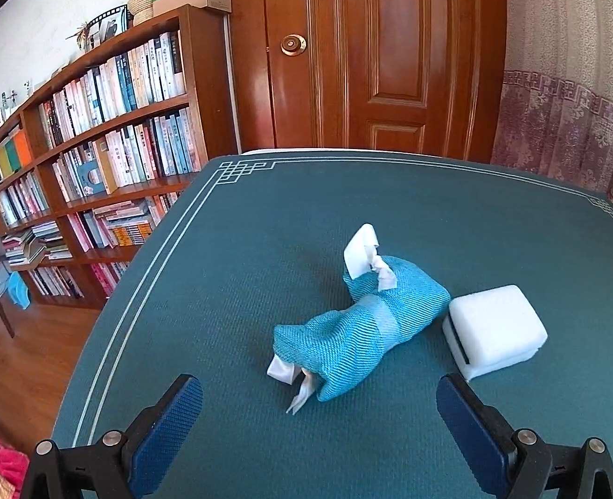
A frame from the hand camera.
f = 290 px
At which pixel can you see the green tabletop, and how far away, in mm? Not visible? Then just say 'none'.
[412, 216], 269 mm

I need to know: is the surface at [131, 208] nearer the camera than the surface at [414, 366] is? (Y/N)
N

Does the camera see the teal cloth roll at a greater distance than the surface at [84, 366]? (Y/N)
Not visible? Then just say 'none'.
N

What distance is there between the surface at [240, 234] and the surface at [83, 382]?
Around 186 mm

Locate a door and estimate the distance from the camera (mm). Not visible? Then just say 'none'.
[374, 58], 694 mm

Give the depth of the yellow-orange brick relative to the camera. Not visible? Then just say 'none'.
none

